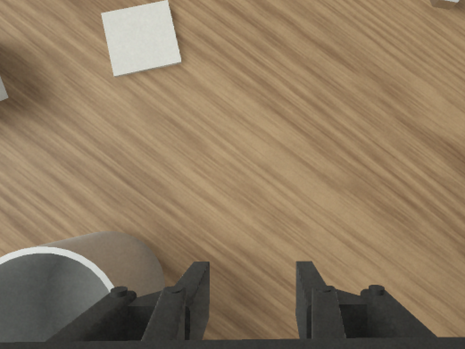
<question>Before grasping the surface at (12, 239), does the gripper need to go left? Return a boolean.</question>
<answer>true</answer>
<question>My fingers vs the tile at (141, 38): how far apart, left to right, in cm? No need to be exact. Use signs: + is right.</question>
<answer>-9</answer>
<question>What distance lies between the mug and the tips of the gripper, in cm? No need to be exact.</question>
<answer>21</answer>
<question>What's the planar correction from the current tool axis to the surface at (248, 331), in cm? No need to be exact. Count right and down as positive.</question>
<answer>-1, 8</answer>
